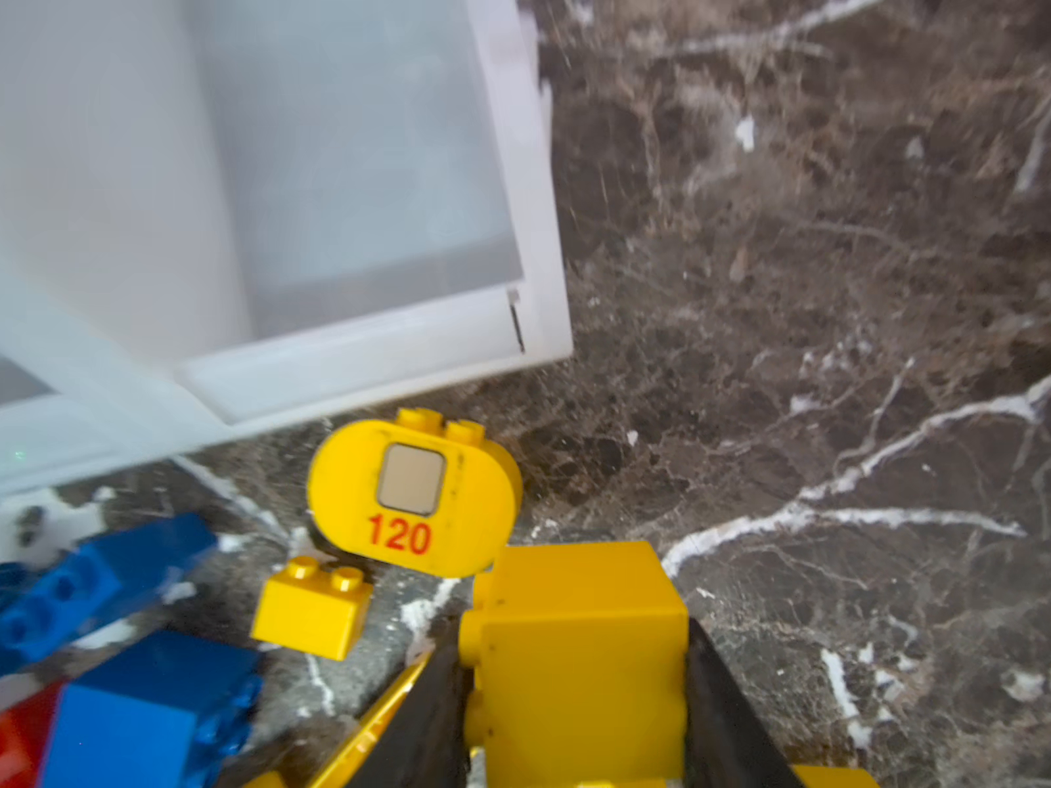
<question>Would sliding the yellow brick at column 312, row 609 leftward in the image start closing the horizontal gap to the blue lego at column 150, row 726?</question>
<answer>yes</answer>
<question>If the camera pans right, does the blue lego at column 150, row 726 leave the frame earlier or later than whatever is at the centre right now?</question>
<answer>earlier</answer>
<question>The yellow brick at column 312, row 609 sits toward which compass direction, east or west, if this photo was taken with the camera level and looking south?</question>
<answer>east</answer>
